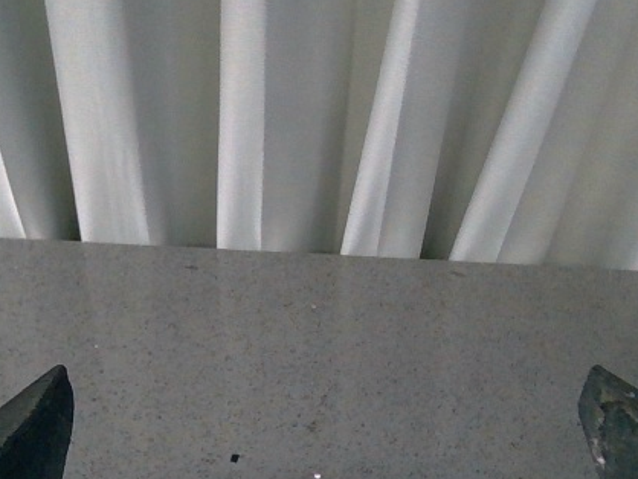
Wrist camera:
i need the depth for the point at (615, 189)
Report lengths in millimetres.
661 mm.
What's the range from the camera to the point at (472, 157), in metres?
0.633 m.
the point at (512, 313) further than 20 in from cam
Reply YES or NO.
YES.
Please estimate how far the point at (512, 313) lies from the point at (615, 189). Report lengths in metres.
0.183 m.
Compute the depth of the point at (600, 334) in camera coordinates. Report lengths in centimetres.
58.2 cm.
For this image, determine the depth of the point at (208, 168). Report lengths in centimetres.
64.6 cm.
